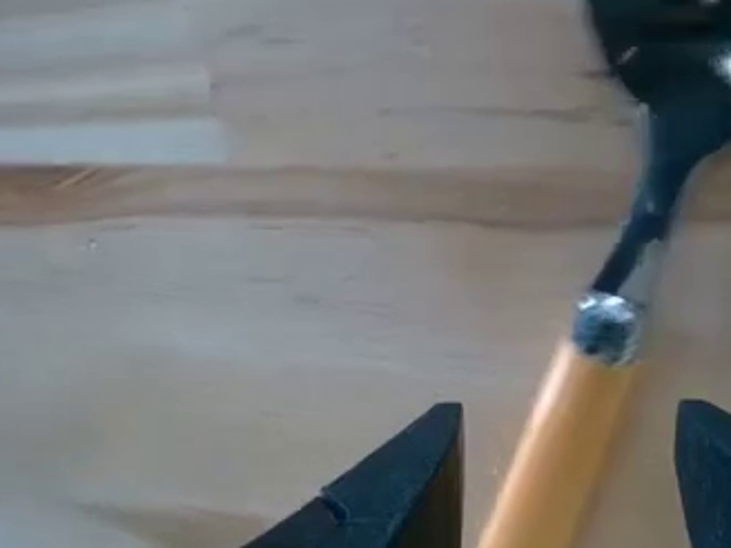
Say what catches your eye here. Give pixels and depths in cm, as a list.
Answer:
- spoon [691,123]: 9.6 cm

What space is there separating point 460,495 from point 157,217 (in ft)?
0.33

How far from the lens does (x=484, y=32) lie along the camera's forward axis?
0.365 ft

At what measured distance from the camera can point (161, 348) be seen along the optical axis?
0.18 meters

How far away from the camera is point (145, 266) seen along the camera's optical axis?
0.17 meters

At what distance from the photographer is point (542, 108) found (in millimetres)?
111

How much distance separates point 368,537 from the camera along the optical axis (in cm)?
6.4

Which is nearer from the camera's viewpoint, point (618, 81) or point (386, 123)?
point (618, 81)

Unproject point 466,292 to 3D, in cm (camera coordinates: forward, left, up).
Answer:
(13.3, -1.9, -0.4)

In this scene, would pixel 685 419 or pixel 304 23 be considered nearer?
pixel 685 419

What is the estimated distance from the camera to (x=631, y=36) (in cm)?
9.5

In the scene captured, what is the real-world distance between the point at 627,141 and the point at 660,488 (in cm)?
6.7

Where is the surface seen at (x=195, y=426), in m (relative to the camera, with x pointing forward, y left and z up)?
(0.193, 0.042, -0.039)

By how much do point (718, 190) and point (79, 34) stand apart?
0.406 feet

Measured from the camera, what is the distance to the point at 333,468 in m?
0.17

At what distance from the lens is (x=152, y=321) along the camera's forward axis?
18.2 cm

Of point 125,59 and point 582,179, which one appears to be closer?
point 582,179

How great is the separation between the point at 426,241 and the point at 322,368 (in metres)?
0.04
